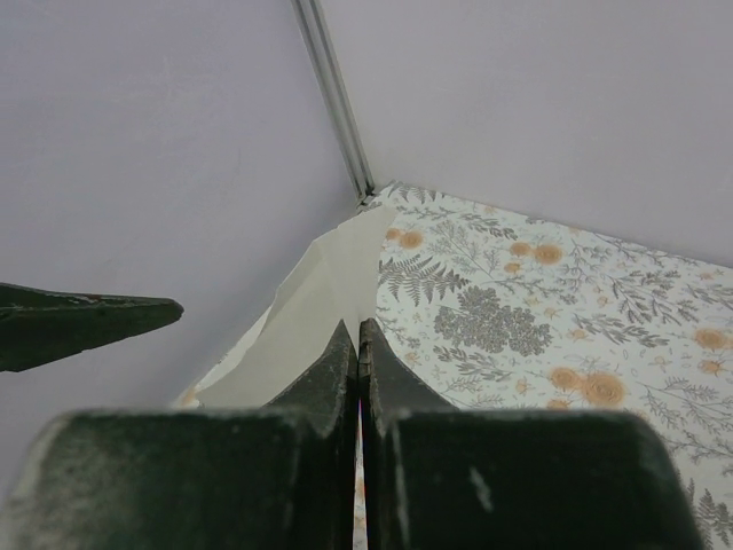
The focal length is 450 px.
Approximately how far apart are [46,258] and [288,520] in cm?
59.7

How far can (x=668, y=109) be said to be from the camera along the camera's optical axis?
1.607 feet

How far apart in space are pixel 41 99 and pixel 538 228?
2.163 feet

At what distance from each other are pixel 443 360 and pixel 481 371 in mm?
50

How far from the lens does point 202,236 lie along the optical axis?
66.1cm

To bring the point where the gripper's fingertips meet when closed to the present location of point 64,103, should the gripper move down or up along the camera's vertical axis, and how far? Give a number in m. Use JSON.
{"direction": "up", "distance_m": 0.203}

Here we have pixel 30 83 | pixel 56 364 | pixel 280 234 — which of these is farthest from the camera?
pixel 280 234

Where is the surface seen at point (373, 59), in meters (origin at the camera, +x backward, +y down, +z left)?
(-0.681, -0.331, -0.014)

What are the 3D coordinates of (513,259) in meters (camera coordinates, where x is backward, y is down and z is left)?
(-0.667, -0.025, -0.222)

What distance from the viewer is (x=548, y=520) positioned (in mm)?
29

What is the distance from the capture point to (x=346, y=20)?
65.9cm

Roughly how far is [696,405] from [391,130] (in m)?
0.579

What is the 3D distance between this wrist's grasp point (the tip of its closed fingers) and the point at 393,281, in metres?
0.553

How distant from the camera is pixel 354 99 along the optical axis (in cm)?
76.9

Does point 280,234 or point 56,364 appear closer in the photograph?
point 56,364

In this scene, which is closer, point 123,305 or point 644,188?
point 123,305

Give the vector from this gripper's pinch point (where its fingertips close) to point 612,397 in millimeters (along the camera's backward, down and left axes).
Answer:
(-351, 118, -281)

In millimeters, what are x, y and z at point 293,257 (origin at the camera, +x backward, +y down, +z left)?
(-825, -35, 130)

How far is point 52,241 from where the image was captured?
509mm

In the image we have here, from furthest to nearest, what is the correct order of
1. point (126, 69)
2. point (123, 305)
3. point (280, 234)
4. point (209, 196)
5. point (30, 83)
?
point (280, 234)
point (209, 196)
point (126, 69)
point (30, 83)
point (123, 305)

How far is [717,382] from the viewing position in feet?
1.584

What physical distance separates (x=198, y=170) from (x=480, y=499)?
661mm

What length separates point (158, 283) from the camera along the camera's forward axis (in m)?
0.630

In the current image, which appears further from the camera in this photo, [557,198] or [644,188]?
[557,198]

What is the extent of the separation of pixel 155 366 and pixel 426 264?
1.444 feet

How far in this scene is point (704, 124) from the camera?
480 millimetres

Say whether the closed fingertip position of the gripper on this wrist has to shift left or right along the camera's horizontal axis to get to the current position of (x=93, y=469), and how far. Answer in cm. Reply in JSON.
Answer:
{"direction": "left", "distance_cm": 1.7}
